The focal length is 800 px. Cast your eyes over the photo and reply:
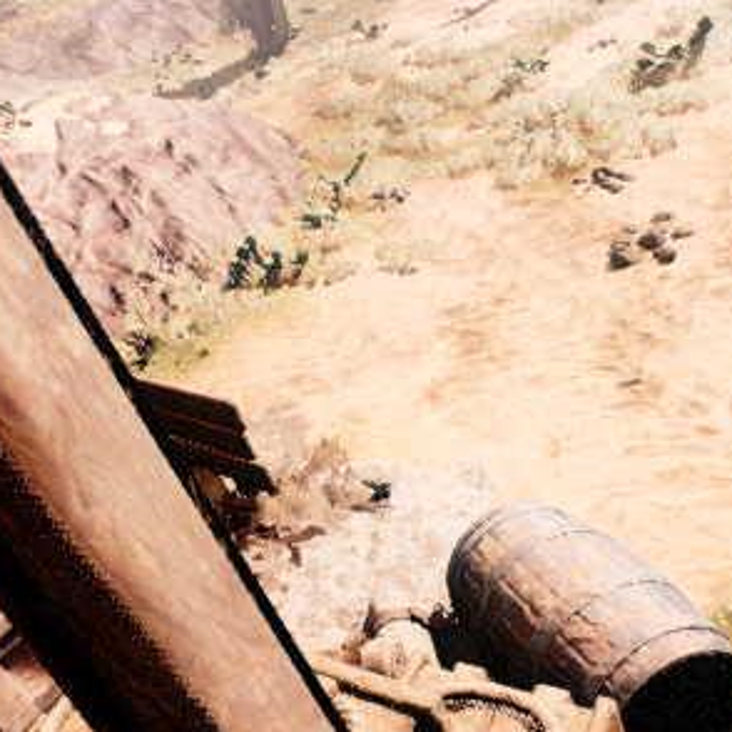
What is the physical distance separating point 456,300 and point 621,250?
4.33ft

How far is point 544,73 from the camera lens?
11463 mm

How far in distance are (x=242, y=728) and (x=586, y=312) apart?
531cm

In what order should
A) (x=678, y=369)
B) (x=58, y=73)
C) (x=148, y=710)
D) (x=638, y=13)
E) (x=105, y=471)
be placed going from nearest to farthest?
(x=105, y=471), (x=148, y=710), (x=678, y=369), (x=638, y=13), (x=58, y=73)

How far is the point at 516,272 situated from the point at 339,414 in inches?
90.0

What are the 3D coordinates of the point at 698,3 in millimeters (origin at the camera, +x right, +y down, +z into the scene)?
(4550, -5024, 11682)

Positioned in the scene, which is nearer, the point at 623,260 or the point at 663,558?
the point at 663,558

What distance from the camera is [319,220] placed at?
9.20 m

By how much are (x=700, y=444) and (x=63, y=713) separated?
346 centimetres

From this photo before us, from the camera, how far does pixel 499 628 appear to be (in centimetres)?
299

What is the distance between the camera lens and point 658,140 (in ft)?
25.8

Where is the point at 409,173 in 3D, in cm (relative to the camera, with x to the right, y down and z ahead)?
(48, -231, 973)

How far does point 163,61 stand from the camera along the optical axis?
2353cm

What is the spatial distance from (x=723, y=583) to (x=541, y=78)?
9316mm

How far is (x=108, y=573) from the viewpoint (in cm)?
86

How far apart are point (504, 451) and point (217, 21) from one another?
25.1m

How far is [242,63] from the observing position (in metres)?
21.0

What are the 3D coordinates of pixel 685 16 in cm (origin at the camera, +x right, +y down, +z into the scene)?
(428, -474, 1140)

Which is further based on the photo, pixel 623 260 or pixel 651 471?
pixel 623 260

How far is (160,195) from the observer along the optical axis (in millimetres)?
8884

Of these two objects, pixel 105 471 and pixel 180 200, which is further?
pixel 180 200

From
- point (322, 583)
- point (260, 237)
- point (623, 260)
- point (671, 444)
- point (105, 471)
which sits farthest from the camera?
point (260, 237)

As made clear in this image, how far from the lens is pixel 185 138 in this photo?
10141mm
